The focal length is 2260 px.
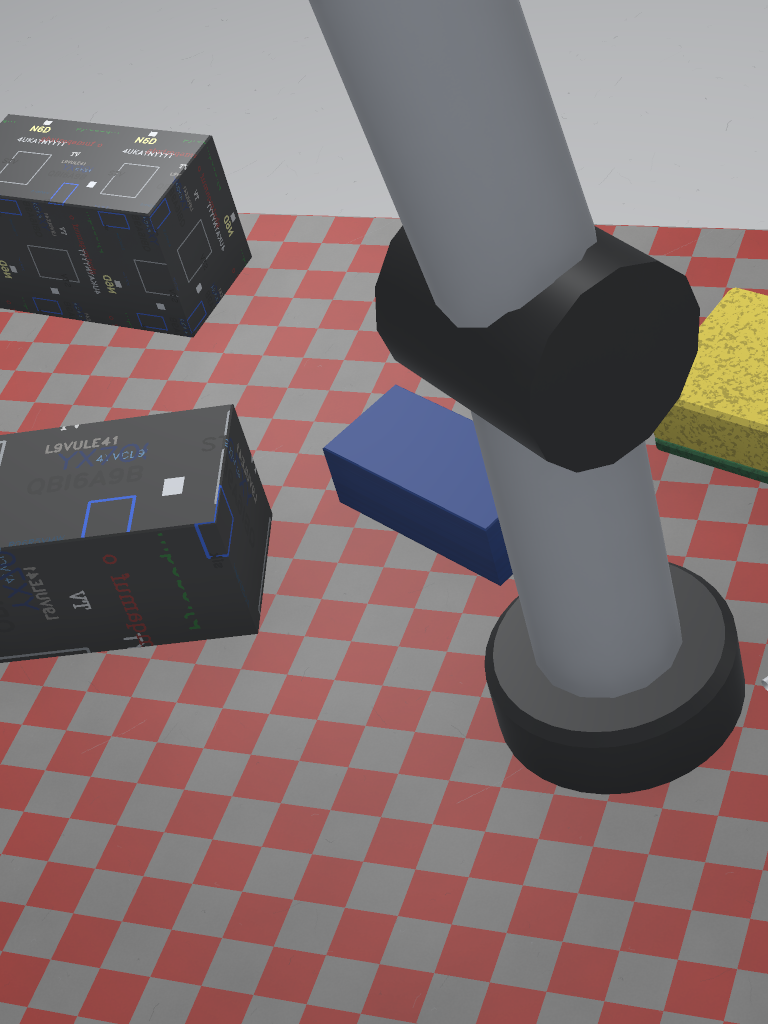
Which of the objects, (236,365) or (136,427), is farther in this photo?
(236,365)

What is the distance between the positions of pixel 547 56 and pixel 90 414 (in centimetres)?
138.6

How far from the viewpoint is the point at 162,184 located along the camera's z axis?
1.043m

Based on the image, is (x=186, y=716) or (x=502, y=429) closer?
(x=502, y=429)

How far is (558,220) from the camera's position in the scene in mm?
676

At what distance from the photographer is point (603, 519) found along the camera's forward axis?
0.758m

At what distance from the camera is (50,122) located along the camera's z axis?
110.2cm

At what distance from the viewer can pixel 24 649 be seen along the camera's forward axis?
0.943 meters

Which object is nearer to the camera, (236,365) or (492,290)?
(492,290)

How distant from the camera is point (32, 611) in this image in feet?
3.038

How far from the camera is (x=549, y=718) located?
32.19 inches

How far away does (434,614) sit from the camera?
0.916 meters

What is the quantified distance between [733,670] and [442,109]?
10.98 inches

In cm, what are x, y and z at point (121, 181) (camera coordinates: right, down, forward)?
(-12.2, -15.4, 105.2)

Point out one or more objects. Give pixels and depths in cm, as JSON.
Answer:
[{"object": "box", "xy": [115, 224], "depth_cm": 104.3}]

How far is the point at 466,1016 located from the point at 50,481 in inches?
11.34

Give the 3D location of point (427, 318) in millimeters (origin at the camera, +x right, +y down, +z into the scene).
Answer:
(14, -61, 717)

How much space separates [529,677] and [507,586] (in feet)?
0.295
